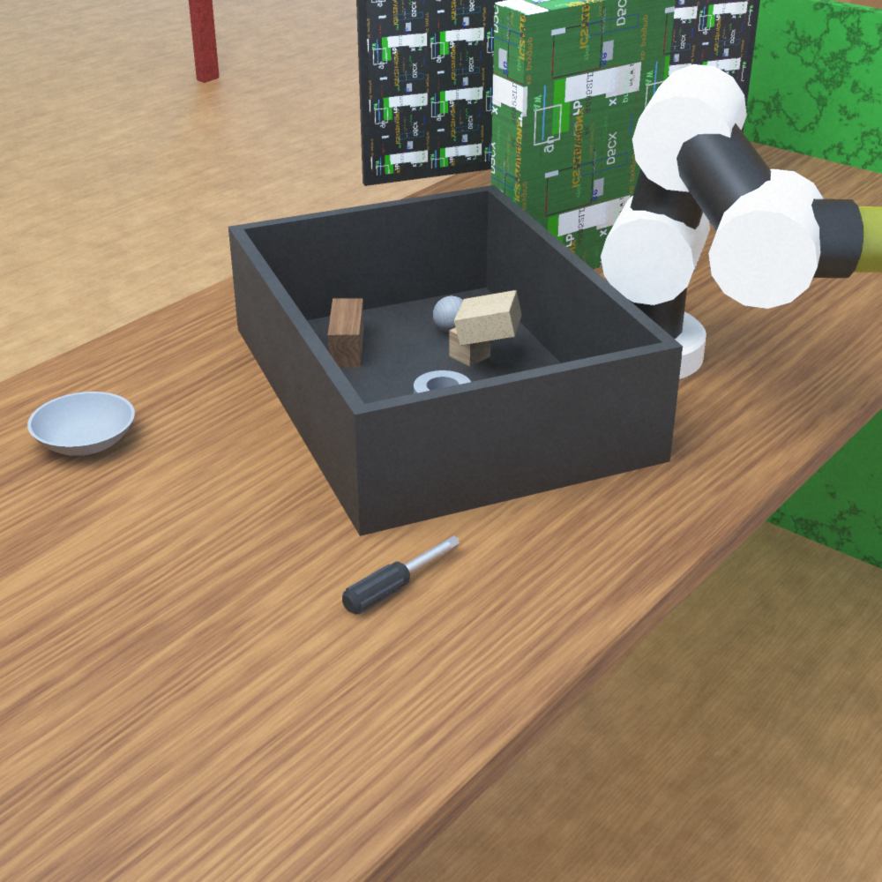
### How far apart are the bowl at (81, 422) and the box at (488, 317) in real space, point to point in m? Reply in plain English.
Roughly 0.40 m.

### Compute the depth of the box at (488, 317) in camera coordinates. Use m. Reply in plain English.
Depth: 1.29 m.

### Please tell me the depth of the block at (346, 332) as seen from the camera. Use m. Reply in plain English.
The depth is 1.33 m.

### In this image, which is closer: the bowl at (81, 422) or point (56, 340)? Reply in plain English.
I'd say the bowl at (81, 422).

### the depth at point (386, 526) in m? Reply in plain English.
Depth: 1.11 m.

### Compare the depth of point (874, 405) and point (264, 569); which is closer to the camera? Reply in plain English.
That would be point (264, 569).

